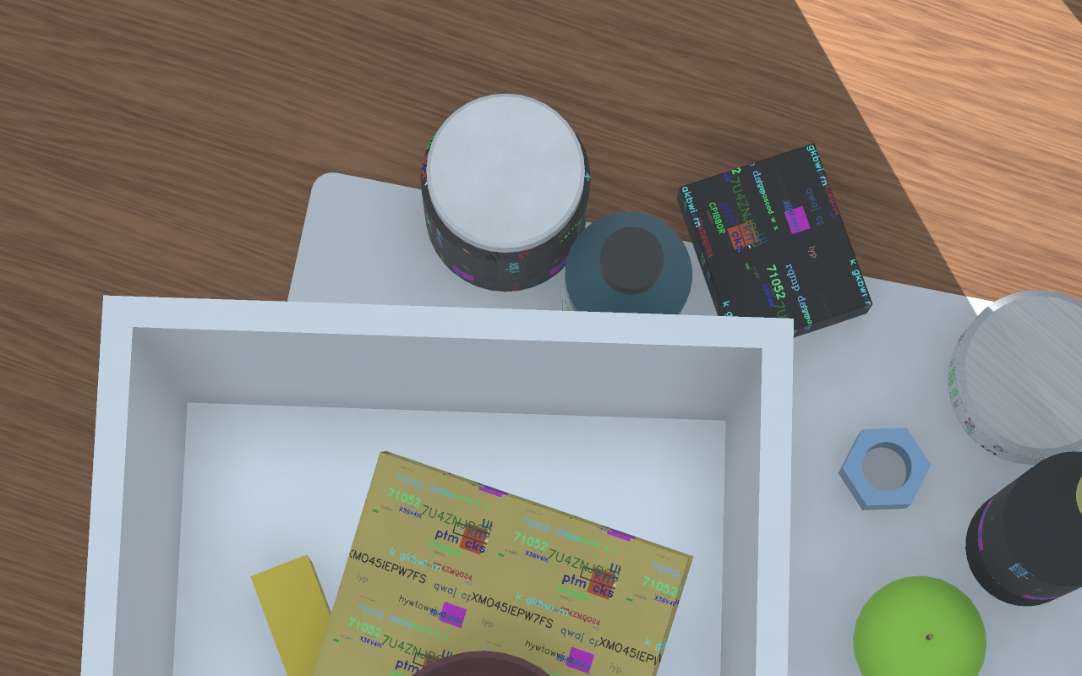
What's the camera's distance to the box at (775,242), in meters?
1.47
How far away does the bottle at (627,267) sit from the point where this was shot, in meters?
1.36
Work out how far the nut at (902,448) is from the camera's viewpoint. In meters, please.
1.46
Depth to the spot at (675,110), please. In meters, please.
1.51
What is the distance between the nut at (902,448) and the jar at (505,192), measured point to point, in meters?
0.24
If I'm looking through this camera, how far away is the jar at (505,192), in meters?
1.40
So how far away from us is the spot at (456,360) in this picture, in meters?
1.32
